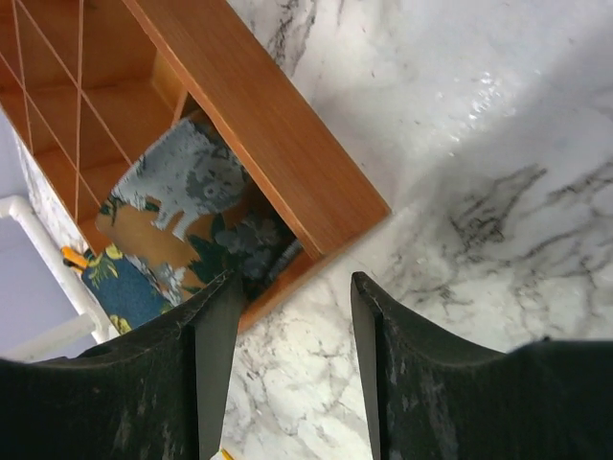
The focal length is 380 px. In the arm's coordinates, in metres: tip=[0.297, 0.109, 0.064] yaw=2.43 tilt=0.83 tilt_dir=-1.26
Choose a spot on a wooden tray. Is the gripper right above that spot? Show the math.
Wooden tray: at (101, 74)
Where the gripper would land: (308, 273)
Error right in the picture ~ -0.159 m
Error up in the picture ~ 0.071 m
Picture right, in the arm's axes = (cos(yaw), sin(yaw)) = (cos(2.43), sin(2.43)) = (-0.757, 0.653)
Picture up, in the arm's axes = (-sin(yaw), cos(yaw)) = (-0.653, -0.757)
Move = error right * picture right + error up * picture up = -0.159 * (-0.757, 0.653) + 0.071 * (-0.653, -0.757) = (0.074, -0.158) m
New position = tip + move = (0.297, 0.109) + (0.074, -0.158) = (0.371, -0.049) m
Length of the move = sqrt(0.074**2 + (-0.158)**2) = 0.174 m
Lined up (within 0.02 m)? 0.174 >= 0.02, so no
